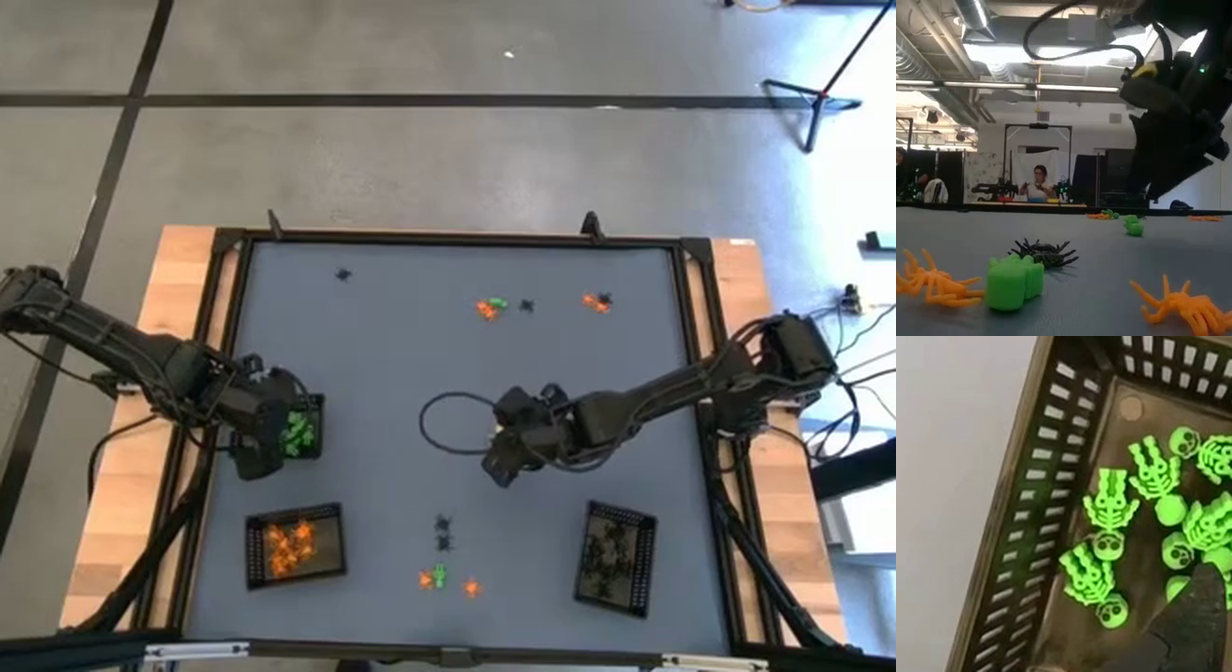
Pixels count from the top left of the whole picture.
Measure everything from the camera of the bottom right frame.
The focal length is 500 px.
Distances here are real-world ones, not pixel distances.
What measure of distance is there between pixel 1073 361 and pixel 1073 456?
0.038 metres

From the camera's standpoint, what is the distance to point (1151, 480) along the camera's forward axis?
184 millimetres

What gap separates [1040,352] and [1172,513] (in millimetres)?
75

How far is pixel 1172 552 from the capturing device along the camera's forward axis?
18.4 centimetres

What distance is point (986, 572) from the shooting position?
15.7cm

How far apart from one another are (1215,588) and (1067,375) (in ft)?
0.317

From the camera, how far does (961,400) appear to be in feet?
0.685

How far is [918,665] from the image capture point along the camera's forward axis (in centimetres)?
22.3

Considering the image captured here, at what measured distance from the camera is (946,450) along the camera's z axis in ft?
0.695

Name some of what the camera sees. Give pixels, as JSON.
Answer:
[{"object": "black mesh tray", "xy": [1070, 452]}]

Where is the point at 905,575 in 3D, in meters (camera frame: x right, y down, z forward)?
(-0.061, 0.029, 0.221)

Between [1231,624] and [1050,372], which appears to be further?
[1231,624]

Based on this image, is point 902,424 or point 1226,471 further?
point 902,424

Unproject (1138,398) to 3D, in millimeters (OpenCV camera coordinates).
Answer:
(29, -40, 190)

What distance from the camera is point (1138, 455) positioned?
18.6 centimetres

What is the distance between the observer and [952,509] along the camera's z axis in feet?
0.702

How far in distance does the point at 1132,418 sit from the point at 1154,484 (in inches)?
1.09

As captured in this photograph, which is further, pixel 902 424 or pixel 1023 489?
pixel 902 424
